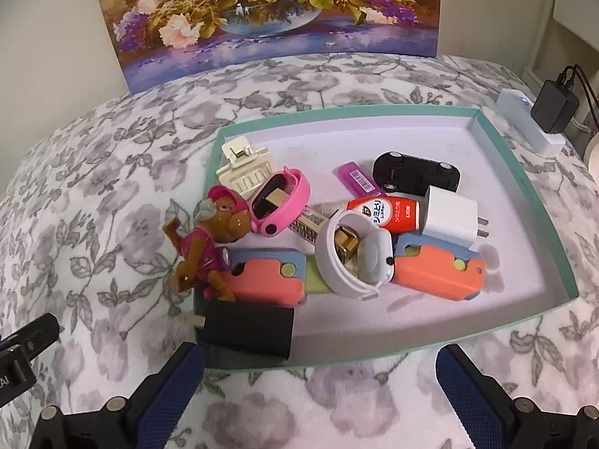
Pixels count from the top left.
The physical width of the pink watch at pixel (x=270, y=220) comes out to 57 mm.
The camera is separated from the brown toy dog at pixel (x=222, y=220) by 174 mm.
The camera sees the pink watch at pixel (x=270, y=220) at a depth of 194 mm.
